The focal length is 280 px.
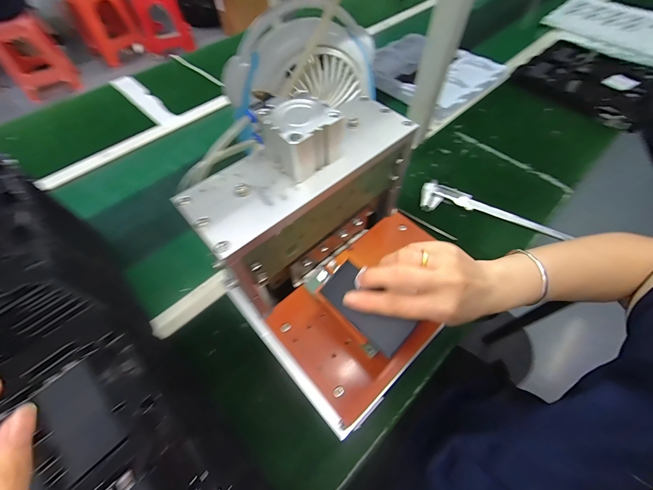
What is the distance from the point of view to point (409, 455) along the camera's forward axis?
0.425 m

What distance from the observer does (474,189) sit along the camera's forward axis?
62.2 cm

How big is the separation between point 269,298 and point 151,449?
16.3 cm

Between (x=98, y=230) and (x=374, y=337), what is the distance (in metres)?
0.510

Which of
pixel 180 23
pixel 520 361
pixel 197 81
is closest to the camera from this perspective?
pixel 197 81

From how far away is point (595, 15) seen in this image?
102.5 cm

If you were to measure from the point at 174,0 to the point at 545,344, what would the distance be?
3002 mm

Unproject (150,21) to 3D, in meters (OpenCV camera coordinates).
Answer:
(-1.318, -1.674, 2.100)

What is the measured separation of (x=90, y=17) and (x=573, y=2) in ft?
9.063

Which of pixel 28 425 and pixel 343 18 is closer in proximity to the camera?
pixel 28 425

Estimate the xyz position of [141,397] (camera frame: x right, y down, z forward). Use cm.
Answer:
(-15.9, 13.1, 24.2)

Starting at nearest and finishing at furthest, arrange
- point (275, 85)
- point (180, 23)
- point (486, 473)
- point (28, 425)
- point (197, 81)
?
1. point (28, 425)
2. point (486, 473)
3. point (275, 85)
4. point (197, 81)
5. point (180, 23)

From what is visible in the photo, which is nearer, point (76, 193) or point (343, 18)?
point (343, 18)

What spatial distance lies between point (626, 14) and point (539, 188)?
1.072 meters

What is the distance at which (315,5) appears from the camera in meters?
0.362

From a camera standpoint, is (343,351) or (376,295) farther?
(343,351)

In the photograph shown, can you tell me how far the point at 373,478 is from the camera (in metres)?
0.412

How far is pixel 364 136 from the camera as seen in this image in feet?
0.902

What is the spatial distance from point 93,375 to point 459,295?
321mm

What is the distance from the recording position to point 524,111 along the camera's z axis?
714mm

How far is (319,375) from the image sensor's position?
0.929 feet

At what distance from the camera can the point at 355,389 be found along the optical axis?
28.0 centimetres

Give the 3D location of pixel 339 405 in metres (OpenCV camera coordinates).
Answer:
(0.013, 0.155, 0.272)
